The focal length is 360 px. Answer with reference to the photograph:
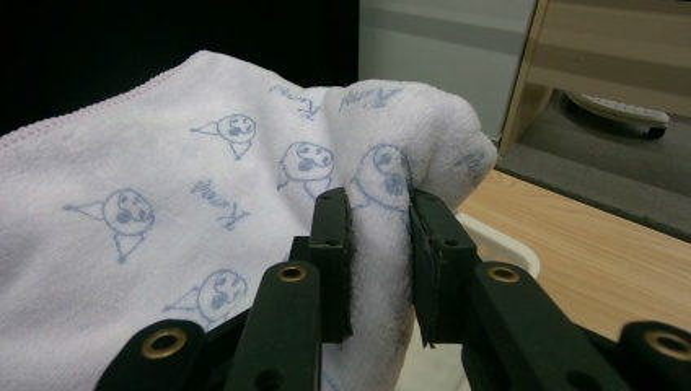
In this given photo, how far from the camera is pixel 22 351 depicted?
9.2 cm

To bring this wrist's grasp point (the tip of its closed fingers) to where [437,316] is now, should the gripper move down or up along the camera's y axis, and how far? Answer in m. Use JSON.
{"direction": "down", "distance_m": 0.019}

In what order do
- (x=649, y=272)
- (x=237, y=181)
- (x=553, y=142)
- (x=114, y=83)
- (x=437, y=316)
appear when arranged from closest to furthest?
(x=437, y=316), (x=237, y=181), (x=649, y=272), (x=114, y=83), (x=553, y=142)

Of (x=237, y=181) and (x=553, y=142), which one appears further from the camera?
(x=553, y=142)

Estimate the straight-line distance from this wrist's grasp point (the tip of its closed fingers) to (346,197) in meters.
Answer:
0.020

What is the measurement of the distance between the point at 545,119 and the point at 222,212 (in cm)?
182.1

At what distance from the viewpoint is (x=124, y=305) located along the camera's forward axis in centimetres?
9.6

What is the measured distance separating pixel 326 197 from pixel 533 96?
5.248ft

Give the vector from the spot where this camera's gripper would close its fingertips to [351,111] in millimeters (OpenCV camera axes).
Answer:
(-7, -33, 0)

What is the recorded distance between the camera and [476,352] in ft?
0.227

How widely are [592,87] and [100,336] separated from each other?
1390mm

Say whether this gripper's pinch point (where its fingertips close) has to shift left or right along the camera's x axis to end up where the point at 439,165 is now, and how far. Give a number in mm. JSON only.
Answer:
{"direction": "right", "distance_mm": 17}

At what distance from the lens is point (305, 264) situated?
7.0 cm

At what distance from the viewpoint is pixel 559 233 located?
352 mm

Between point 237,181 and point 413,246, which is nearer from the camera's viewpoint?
point 413,246

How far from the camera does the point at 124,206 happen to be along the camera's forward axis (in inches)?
4.51

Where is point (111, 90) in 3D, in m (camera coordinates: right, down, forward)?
(-0.556, -0.250, 0.838)

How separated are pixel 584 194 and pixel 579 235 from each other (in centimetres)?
107.5

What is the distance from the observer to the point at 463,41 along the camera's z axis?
124.4 cm

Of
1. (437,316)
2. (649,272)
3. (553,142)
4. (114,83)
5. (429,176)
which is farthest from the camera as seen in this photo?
(553,142)

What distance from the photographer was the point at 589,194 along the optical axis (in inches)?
48.59

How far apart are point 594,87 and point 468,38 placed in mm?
430

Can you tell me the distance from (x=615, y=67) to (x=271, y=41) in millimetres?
1052

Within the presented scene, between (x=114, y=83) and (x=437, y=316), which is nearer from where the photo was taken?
(x=437, y=316)

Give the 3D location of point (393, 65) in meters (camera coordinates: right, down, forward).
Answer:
(0.198, -0.525, 1.437)

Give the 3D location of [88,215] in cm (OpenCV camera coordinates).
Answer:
(-7.9, 0.6, 10.9)

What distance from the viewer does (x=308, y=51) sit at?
4.006ft
